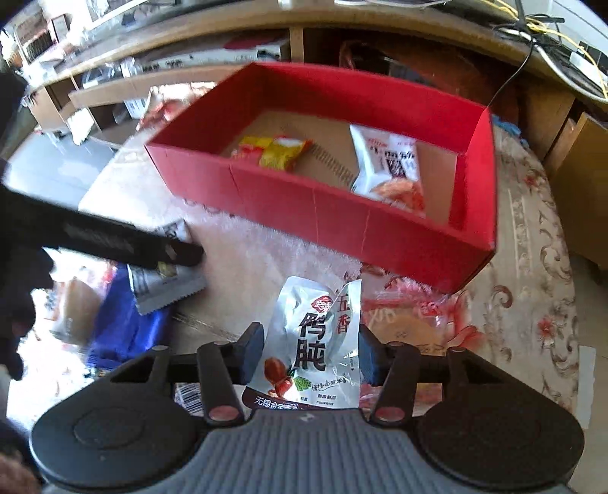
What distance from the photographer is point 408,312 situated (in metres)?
0.19

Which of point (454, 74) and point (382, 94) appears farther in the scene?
point (454, 74)

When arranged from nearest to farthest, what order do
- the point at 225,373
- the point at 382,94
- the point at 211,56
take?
the point at 225,373 → the point at 382,94 → the point at 211,56

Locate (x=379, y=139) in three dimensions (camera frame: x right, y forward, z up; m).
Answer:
(0.072, 0.257, 0.124)

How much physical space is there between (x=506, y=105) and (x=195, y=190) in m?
0.52

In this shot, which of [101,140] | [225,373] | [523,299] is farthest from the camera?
[101,140]

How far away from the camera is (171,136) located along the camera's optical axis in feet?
0.74

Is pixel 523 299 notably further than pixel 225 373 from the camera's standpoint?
Yes

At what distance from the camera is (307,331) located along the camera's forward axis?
0.13 meters

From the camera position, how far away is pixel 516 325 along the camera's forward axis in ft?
0.58

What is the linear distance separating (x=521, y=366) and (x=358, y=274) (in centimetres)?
15.5

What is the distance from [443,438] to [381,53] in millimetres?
458

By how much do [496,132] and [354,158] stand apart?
0.667 ft

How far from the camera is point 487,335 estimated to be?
179mm

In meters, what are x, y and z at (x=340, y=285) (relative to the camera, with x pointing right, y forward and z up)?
(0.025, 0.208, -0.016)

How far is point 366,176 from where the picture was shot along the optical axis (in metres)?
0.22

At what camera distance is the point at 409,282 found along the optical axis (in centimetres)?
20.3

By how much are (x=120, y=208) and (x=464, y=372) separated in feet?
1.09

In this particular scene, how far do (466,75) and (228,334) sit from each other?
0.47 m

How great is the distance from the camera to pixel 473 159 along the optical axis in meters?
0.23

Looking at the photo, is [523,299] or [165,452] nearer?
[165,452]

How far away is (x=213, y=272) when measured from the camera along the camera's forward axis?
219 millimetres

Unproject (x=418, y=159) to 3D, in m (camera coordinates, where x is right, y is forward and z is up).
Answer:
(0.116, 0.263, 0.108)
